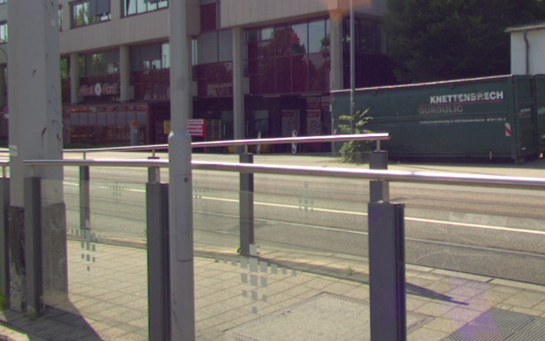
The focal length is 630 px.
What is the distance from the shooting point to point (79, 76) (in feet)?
166

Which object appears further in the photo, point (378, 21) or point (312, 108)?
point (312, 108)

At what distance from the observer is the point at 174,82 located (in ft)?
9.67

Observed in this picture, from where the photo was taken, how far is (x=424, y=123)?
19245mm

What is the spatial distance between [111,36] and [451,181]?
113 feet

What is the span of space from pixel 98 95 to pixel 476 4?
102ft

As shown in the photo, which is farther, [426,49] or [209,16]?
[209,16]

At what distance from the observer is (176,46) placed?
2913mm

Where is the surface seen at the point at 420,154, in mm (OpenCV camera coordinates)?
(4711, -482, 19562)

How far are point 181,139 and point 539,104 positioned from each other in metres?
17.1

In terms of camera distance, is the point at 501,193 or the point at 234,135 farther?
the point at 234,135

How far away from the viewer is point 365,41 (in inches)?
1547

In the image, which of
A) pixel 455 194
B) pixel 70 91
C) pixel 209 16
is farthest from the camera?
pixel 70 91

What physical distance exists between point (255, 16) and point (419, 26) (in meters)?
10.8

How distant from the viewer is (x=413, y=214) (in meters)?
9.38

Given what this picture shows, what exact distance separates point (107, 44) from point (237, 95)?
14.2 m

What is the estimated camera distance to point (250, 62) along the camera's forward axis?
3570 cm

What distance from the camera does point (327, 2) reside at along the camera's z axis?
96.4ft

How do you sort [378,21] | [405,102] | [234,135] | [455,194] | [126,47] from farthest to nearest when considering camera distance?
[126,47]
[234,135]
[378,21]
[405,102]
[455,194]

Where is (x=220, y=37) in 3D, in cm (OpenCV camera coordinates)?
(-309, -776, 3741)

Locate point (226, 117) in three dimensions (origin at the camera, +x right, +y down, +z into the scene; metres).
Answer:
(-2.94, -3.41, 41.11)

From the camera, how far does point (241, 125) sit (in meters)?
35.7

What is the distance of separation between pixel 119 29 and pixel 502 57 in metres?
28.1
